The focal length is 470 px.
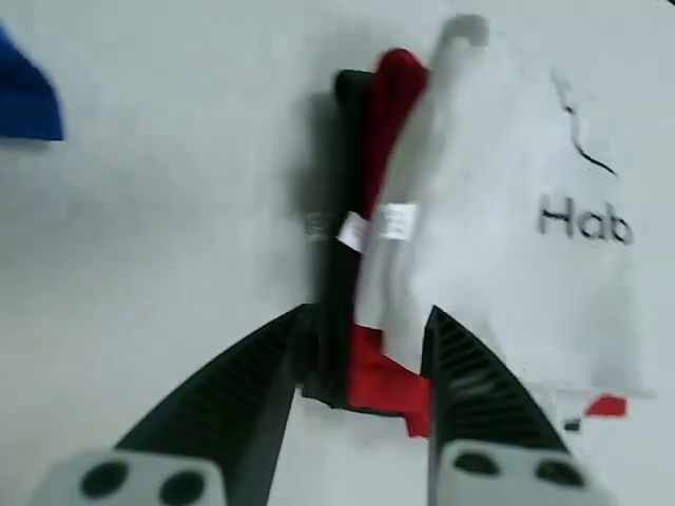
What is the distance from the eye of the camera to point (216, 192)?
21.8 cm

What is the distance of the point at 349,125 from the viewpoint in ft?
0.73

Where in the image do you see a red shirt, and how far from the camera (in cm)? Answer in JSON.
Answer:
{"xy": [385, 116], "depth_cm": 20.9}

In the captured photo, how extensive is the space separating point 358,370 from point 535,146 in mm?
131

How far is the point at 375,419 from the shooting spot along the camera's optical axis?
9.06 inches

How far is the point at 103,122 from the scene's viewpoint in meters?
0.20

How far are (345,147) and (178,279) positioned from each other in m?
0.10

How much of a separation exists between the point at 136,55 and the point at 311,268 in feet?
0.41

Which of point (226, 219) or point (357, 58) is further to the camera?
point (357, 58)

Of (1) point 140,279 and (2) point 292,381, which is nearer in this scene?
(2) point 292,381

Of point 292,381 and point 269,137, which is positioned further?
point 269,137

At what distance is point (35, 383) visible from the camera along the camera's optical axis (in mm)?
180

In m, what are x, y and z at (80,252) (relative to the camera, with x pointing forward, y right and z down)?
(0.193, -0.108, 0.000)

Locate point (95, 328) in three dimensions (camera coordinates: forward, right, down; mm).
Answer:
(191, -100, 30)

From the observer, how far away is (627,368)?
0.755ft

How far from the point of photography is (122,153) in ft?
0.68

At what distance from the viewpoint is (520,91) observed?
210mm

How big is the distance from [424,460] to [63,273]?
184mm

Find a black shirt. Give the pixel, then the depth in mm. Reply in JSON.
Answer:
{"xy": [340, 190], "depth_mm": 223}
